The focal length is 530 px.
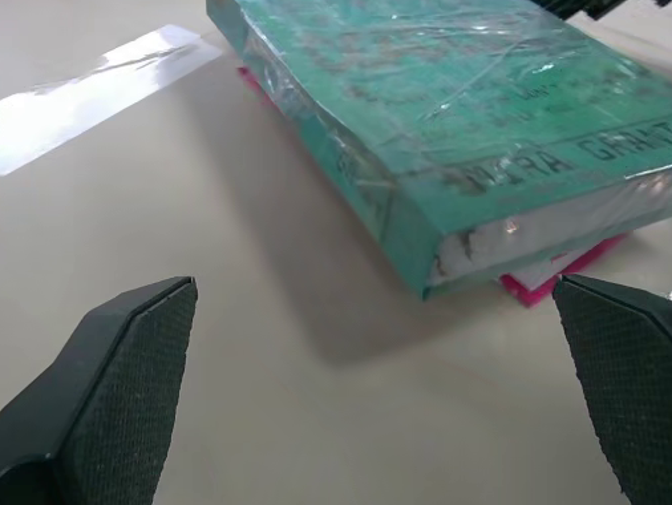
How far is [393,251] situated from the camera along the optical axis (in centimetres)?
16.7

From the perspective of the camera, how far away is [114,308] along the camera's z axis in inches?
3.05

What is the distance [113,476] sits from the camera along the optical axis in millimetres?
64

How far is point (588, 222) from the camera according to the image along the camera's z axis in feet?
0.582

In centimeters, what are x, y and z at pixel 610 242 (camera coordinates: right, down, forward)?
(12.0, -0.4, 22.9)

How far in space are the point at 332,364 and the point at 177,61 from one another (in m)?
0.221

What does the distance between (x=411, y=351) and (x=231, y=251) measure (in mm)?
77

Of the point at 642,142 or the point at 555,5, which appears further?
the point at 555,5

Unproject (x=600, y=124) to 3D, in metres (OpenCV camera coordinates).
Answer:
(0.098, -0.047, 0.192)

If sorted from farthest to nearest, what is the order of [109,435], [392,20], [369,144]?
[392,20] > [369,144] > [109,435]

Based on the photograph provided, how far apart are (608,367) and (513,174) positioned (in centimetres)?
9.2

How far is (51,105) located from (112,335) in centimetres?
23.4

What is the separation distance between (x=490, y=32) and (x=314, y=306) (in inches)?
6.18

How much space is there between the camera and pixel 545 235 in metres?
0.170

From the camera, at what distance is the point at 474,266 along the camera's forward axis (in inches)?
6.38

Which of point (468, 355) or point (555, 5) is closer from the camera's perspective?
point (468, 355)

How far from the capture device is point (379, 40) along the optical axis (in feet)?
0.748

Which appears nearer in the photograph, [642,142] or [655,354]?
[655,354]

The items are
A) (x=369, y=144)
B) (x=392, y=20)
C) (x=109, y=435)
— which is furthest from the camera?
(x=392, y=20)

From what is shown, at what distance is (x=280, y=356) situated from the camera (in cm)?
16.6

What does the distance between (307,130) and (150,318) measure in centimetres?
13.5

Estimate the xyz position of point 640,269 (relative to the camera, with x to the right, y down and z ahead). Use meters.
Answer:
(0.129, 0.007, 0.222)

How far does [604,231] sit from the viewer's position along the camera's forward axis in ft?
0.615
